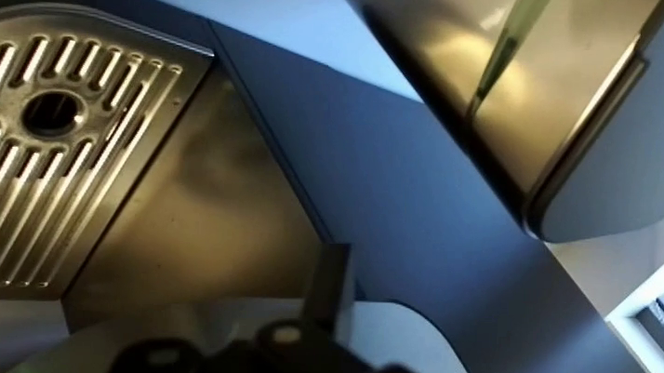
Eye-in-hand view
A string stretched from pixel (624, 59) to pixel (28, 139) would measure 28.1 cm.
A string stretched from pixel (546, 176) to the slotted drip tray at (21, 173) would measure 26.5 cm.
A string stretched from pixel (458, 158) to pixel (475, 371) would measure 21.3 cm.
